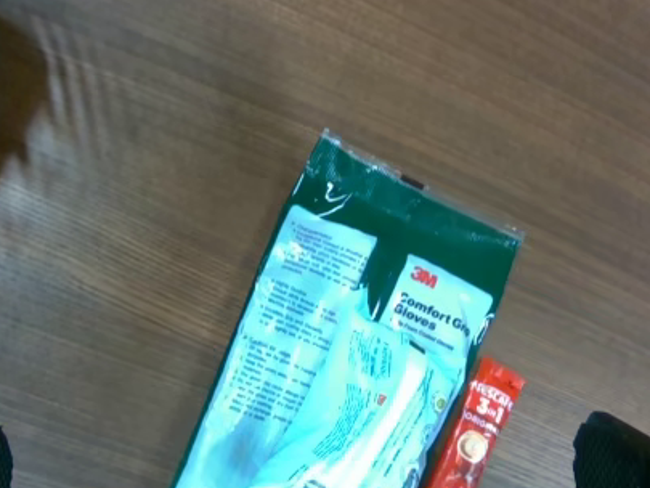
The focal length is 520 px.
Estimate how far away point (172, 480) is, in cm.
27.2
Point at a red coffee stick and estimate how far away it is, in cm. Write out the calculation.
Position in the image: (493, 389)
Edge pixels: (443, 453), (483, 471)
Size in pixels = sqrt((483 - 443)**2 + (471 - 453)**2) = 44 px
Physical size ~ 2.6 cm
Depth = focal length * physical size / size in pixels = 520 * 2.6 / 44 = 30.7 cm
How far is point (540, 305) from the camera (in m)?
0.327
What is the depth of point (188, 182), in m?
0.294
